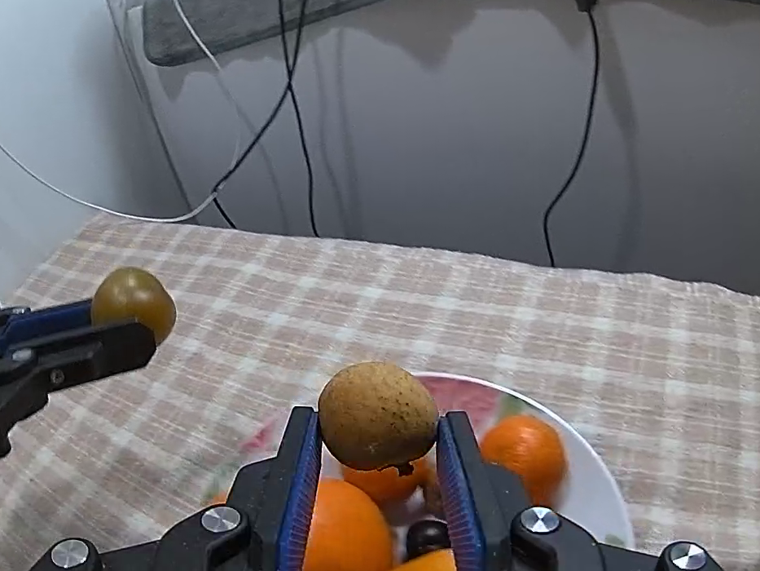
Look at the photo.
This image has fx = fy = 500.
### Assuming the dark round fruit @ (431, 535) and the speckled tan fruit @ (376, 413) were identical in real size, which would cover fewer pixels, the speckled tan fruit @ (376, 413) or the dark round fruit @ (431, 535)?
the dark round fruit

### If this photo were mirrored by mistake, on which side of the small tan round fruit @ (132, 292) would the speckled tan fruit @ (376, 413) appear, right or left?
left

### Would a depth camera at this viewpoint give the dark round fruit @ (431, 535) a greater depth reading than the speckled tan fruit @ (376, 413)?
yes

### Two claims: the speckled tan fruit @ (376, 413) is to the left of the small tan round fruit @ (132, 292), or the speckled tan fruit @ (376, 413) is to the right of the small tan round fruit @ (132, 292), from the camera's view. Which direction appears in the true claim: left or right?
right

